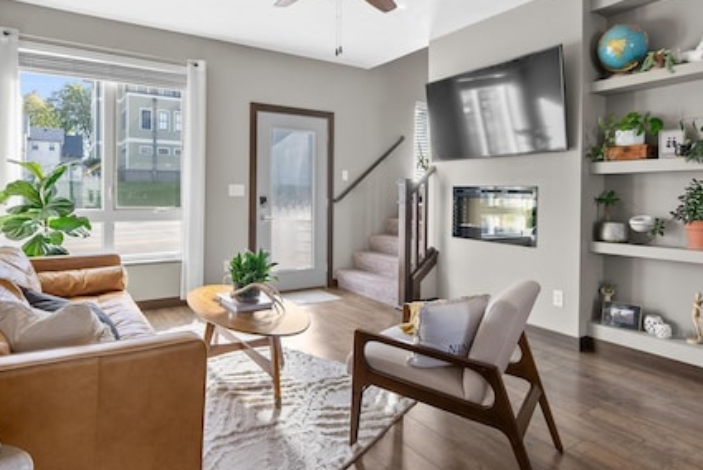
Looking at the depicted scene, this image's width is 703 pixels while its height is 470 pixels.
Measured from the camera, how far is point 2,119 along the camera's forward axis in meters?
3.66

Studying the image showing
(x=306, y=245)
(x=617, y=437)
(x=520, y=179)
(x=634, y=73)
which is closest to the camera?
(x=617, y=437)

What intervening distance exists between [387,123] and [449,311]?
458 centimetres

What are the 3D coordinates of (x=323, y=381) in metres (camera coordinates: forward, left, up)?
(3.01, 0.18, -0.90)

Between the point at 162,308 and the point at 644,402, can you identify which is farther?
the point at 162,308

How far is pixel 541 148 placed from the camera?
3.73 metres

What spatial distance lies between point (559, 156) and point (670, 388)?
1.72 meters

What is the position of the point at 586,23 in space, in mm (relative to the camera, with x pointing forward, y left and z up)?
(3490, -1751, 1584)

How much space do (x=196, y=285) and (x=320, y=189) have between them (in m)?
1.86

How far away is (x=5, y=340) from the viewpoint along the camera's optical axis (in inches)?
60.7

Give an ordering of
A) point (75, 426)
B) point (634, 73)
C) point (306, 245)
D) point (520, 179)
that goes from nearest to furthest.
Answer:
point (75, 426) < point (634, 73) < point (520, 179) < point (306, 245)

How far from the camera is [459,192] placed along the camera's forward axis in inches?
183

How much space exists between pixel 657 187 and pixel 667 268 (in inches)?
22.8

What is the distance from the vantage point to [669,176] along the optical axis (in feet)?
11.1

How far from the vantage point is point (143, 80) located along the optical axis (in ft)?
14.3

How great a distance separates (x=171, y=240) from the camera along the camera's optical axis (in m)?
4.77

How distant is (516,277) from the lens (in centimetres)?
412

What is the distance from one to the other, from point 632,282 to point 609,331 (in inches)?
16.6

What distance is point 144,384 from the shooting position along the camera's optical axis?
153 cm

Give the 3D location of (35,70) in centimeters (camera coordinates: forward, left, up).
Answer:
(391, 275, 143)

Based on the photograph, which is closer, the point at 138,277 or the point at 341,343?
the point at 341,343

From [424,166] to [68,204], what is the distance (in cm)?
424

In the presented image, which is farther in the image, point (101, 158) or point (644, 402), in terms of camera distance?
point (101, 158)
